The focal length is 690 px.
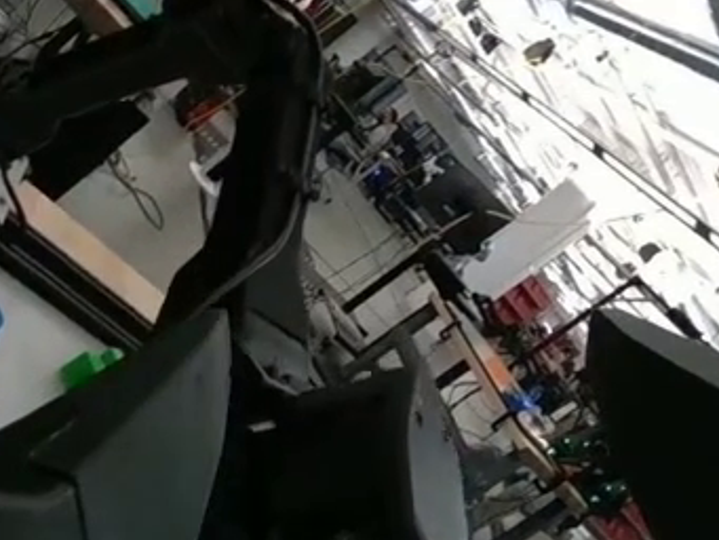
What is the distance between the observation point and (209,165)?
4674 millimetres

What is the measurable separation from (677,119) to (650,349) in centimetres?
523.6

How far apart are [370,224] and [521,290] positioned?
1359mm

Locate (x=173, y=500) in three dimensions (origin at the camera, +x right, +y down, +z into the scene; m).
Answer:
(-0.022, 0.027, 0.080)

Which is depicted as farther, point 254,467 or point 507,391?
point 507,391

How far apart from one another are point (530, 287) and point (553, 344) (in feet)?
2.050

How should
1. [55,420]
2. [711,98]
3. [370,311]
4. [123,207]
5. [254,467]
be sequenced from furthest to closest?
[370,311], [711,98], [123,207], [254,467], [55,420]

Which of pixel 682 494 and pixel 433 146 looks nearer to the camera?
pixel 682 494

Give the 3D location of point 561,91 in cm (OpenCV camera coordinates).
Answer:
(159.9, -141.6, 539.3)

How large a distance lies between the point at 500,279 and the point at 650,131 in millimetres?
1888

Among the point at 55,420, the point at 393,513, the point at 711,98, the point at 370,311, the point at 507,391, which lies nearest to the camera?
the point at 55,420

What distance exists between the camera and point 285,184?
0.384 meters

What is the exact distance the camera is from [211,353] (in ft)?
0.300

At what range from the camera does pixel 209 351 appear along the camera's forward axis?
90 millimetres

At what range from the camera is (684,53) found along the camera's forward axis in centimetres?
390.3

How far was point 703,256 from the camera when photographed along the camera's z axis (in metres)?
4.865

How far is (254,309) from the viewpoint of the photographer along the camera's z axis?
0.335 metres

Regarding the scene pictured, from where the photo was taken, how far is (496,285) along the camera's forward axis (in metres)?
4.156

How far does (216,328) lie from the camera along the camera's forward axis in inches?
3.74

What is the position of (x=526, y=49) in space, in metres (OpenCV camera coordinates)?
(1.331, -1.770, 5.425)

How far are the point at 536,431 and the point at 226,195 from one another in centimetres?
340.1

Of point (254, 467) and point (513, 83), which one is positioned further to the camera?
point (513, 83)

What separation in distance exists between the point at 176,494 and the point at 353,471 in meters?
0.191
